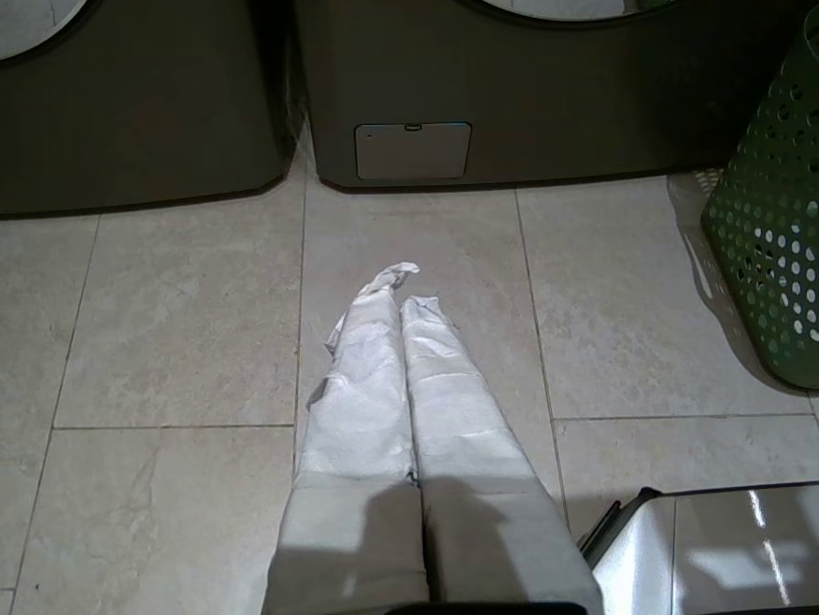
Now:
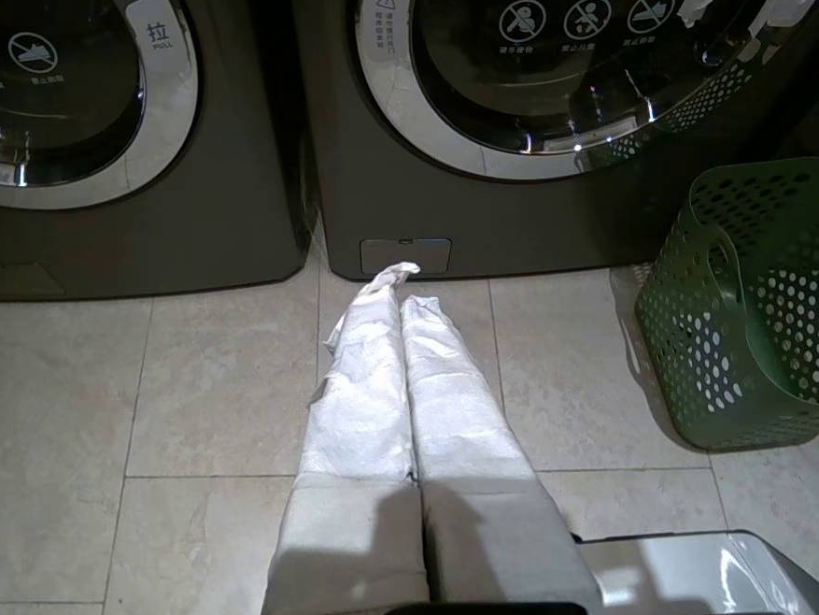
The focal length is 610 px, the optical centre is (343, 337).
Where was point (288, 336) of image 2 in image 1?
[264, 258]
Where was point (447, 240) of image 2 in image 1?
[467, 125]
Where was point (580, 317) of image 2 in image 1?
[632, 232]
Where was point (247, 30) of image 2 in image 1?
out of view
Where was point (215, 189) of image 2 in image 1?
[162, 38]
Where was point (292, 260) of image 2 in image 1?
[272, 168]
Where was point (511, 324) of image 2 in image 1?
[545, 241]
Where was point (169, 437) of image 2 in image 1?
[111, 380]
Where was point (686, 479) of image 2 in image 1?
[782, 429]
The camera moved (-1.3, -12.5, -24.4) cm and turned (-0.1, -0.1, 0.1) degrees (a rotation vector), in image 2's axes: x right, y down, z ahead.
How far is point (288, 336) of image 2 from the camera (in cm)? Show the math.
Same point in image 1: (264, 258)
Lens distortion: small
Without the rotation = (264, 258) rotated by (0.1, 0.1, -0.1) degrees = (265, 257)
Disparity in y = 257 - 336 = -79 px
Pixels from centre = 257 - 337 = -80 px
Depth = (focal length * move down - pixels from centre * move ahead) / disparity = (610 * (-12.5) - (-80) * (-24.4)) / (-79) = (-7625 - 1952) / (-79) = -9577 / (-79) = 121.2 cm
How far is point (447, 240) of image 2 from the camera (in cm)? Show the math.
Same point in image 1: (467, 125)
Lens distortion: small
Without the rotation = (467, 125) rotated by (0.1, 0.1, -0.1) degrees = (468, 124)
Disparity in y = 124 - 240 = -116 px
Pixels from centre = 124 - 337 = -213 px
Depth = (focal length * move down - pixels from centre * move ahead) / disparity = (610 * (-12.5) - (-213) * (-24.4)) / (-116) = (-7625 - 5197.2) / (-116) = -12822.2 / (-116) = 110.5 cm
